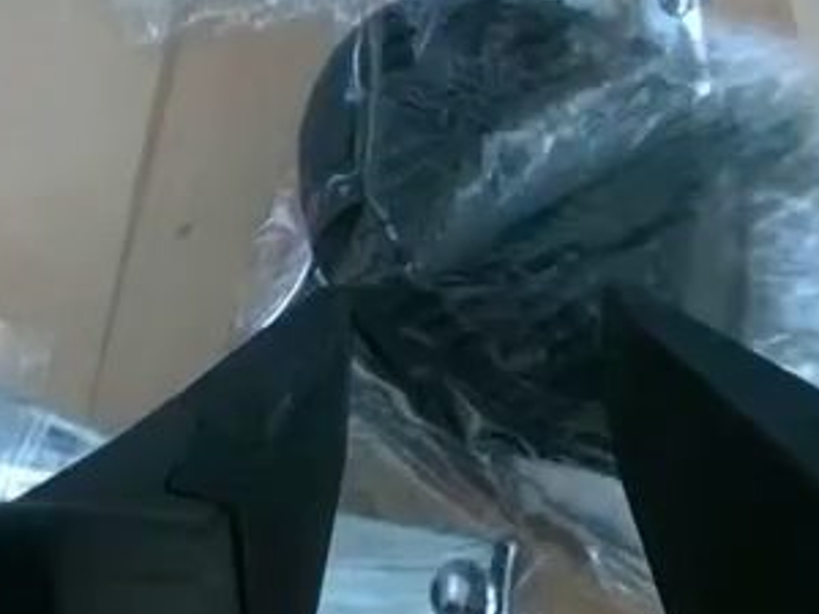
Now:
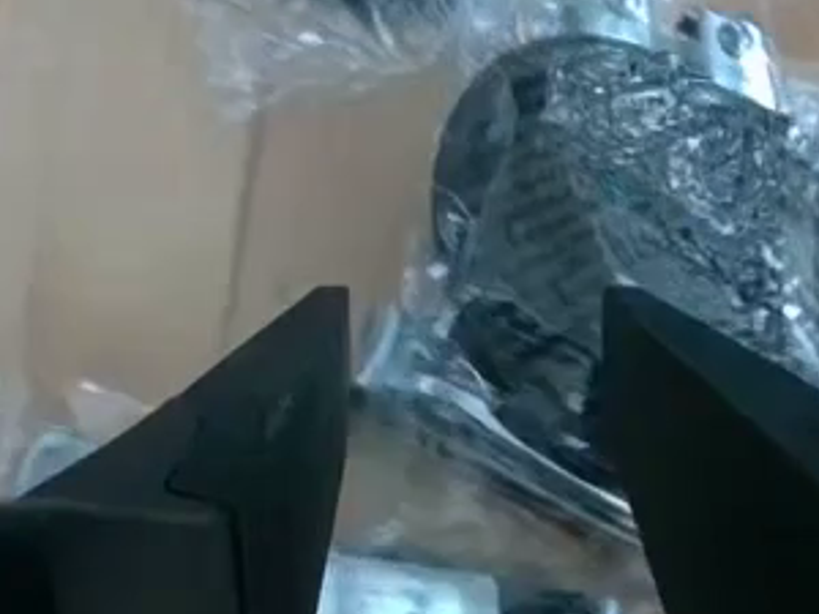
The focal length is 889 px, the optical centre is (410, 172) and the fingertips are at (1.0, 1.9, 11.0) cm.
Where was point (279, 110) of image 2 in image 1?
[192, 36]
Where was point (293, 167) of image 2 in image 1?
[202, 97]
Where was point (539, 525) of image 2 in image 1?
[442, 480]
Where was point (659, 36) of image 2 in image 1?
out of view
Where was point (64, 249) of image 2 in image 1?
out of view
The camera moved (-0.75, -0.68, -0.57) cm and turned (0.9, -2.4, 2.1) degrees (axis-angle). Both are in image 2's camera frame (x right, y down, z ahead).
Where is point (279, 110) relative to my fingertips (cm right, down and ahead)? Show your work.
Match in image 1: (192, 36)
Lens distortion: small
Corrected for the turn = (192, 36) rotated by (-0.9, 2.4, -2.1) degrees = (227, 59)
Parallax in x = 227 - 279 = -52 px
Pixels from centre = 227 - 410 = -183 px
Depth = (focal length * move right - pixels from centre * move ahead) / parallax = (889 * (-0.75) - (-183) * (-0.57)) / (-52) = (-666.75 - 104.31) / (-52) = -771.06 / (-52) = 14.8 cm
Right of the camera = (x - centre x) * depth / focal length = (279 - 410) * 14.8 / 889 = -2.2 cm
Down from the camera = (y - centre y) * depth / focal length = (110 - 172) * 14.8 / 889 = -1.0 cm
Offset = (right, down, depth) - fingertips = (-2.2, -1.0, 14.8) - (1.0, 1.9, 11.0) = (-3.2, -2.9, 3.8) cm
Would closing now pinch that exact spot? no
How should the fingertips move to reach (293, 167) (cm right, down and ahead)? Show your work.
Match in image 1: (202, 97)
Lens distortion: small
Corrected for the turn = (202, 97) rotated by (-0.9, 2.4, -2.1) degrees = (239, 119)
Parallax in x = 239 - 293 = -54 px
Pixels from centre = 239 - 410 = -171 px
Depth = (focal length * move right - pixels from centre * move ahead) / parallax = (889 * (-0.75) - (-171) * (-0.57)) / (-54) = (-666.75 - 97.47) / (-54) = -764.22 / (-54) = 14.2 cm
Right of the camera = (x - centre x) * depth / focal length = (293 - 410) * 14.2 / 889 = -1.9 cm
Down from the camera = (y - centre y) * depth / focal length = (167 - 172) * 14.2 / 889 = -0.1 cm
Offset = (right, down, depth) - fingertips = (-1.9, -0.1, 14.2) - (1.0, 1.9, 11.0) = (-2.9, -2.0, 3.2) cm
Would closing now pinch that exact spot? no
